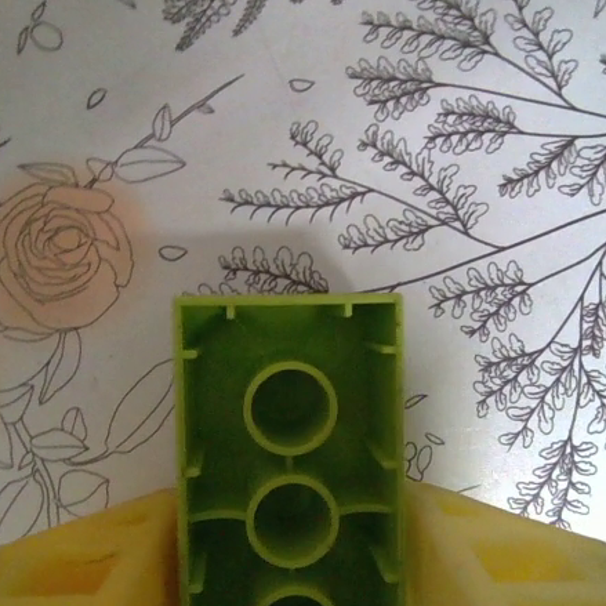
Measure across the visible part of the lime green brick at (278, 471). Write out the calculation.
True size ≈ 3.3 cm
Endpoints: (178, 472), (402, 470)
Size in pixels = √((402 − 178)² + (472 − 470)²) = 224 px
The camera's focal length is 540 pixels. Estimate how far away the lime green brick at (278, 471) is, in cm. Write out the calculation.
Depth = focal length × true size ÷ size in pixels = 540 × 3.3 ÷ 224 = 8.0 cm
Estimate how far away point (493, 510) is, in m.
0.08
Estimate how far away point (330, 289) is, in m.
0.10
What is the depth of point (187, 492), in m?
0.08
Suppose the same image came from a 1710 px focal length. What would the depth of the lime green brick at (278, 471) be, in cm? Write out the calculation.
Depth = focal length × true size ÷ size in pixels = 1710 × 3.3 ÷ 224 = 25.2 cm
